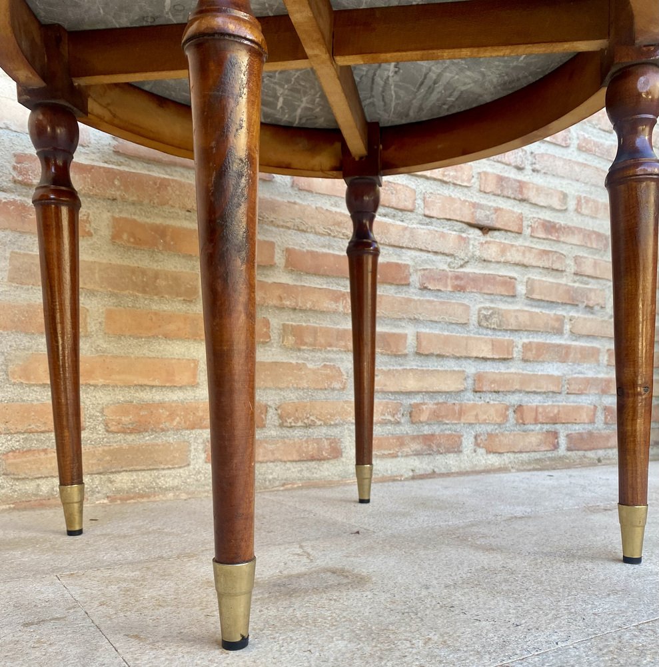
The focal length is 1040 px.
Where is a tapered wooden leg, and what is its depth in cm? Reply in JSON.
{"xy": [59, 294], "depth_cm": 100.5}
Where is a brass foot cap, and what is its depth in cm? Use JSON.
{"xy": [234, 601], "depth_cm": 74.2}
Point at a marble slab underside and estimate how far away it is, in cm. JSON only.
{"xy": [390, 90], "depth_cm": 109.5}
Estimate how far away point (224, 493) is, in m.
0.736
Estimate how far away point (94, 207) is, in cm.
124.1
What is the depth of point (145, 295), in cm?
127.0
